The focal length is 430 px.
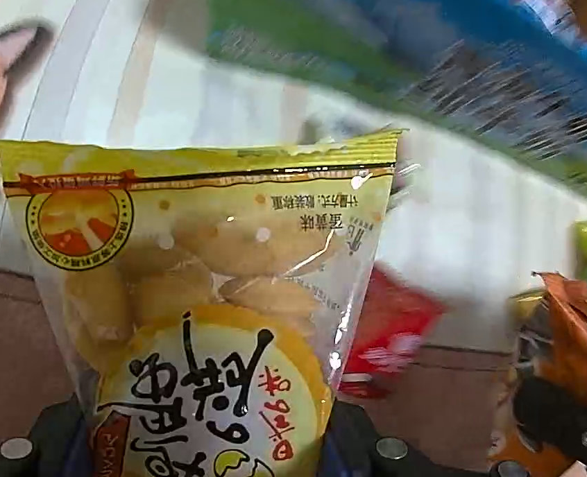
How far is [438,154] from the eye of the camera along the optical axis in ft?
0.88

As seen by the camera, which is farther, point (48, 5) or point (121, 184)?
point (48, 5)

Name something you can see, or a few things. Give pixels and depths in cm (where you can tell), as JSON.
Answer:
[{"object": "red packet", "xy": [390, 339]}, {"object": "yellow egg-biscuit packet", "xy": [198, 310], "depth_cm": 8.6}]

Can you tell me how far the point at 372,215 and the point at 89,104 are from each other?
23.1 centimetres

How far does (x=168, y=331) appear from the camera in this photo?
3.36 inches

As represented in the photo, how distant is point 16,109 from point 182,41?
0.13 meters

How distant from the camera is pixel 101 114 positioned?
252 mm

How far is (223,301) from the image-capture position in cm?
8.7

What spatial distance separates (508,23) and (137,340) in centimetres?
20.1

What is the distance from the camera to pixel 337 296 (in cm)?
9.5

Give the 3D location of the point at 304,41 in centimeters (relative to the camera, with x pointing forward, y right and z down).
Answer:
(22.0, 1.0, -10.8)

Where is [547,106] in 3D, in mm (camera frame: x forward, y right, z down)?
(221, 159, -79)

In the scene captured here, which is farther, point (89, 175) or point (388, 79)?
point (388, 79)

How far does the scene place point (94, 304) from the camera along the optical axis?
83mm

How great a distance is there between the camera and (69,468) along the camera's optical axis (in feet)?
0.22

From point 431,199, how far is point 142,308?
21.3cm

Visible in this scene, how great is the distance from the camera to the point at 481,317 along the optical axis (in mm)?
259
